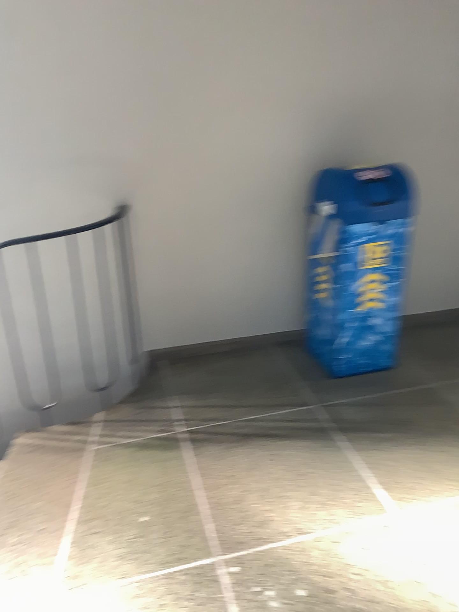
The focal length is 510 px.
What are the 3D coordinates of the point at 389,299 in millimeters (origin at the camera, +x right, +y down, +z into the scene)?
(830, -28, 2656)

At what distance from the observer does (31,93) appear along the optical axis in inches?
91.8

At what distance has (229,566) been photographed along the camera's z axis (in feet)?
5.52

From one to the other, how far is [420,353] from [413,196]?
3.00ft

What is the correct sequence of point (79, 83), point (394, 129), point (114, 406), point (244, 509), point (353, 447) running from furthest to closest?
point (394, 129), point (114, 406), point (79, 83), point (353, 447), point (244, 509)

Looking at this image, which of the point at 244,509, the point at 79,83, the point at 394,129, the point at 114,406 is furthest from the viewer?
the point at 394,129

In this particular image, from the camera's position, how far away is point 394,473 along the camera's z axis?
206cm

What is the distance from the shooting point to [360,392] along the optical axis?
103 inches

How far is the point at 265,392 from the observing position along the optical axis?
2.63 meters

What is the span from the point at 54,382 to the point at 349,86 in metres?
2.28

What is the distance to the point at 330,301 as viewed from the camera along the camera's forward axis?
8.78 ft

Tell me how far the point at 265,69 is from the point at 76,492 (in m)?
2.13

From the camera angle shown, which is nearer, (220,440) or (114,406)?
(220,440)

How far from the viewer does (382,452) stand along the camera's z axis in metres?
2.18

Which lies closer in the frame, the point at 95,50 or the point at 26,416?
the point at 95,50

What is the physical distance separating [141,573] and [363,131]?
2.37 m

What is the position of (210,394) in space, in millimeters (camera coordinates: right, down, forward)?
(-103, 465, 2625)

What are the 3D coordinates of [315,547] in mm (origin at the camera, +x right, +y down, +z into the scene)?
(291, 830, 1739)

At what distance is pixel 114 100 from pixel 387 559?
87.9 inches

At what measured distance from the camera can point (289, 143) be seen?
2.71 metres

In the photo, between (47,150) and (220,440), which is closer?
(220,440)

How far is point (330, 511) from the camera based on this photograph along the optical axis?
6.18 ft

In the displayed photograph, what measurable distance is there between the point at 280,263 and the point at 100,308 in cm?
105
